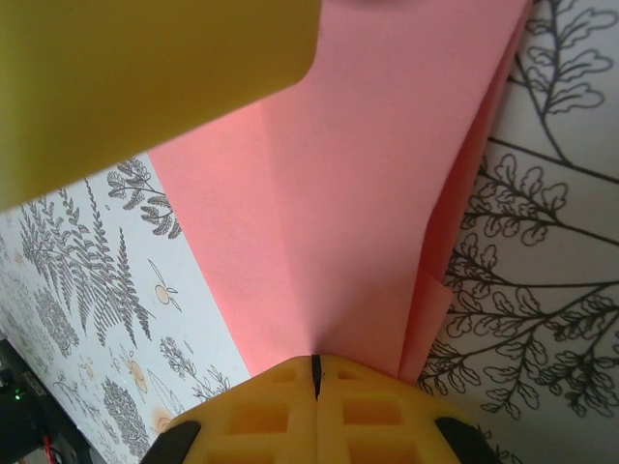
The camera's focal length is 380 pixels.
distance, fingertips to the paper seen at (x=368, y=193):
5 cm.
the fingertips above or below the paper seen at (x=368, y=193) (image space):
Below.
